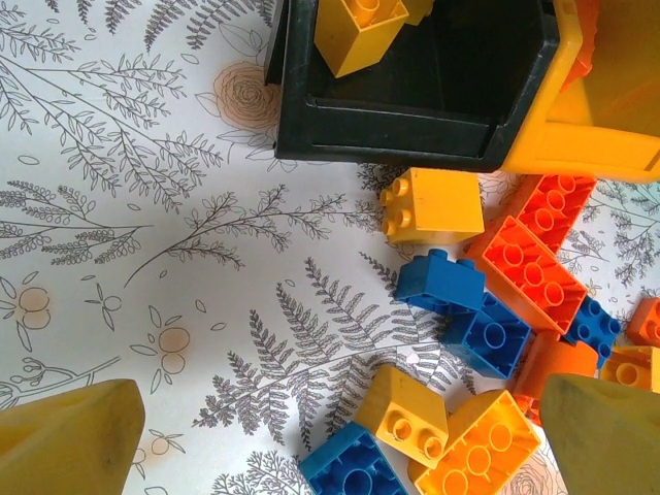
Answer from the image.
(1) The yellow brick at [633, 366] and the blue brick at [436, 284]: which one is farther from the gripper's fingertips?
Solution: the yellow brick
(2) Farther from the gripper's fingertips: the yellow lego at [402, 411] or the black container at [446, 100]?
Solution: the black container
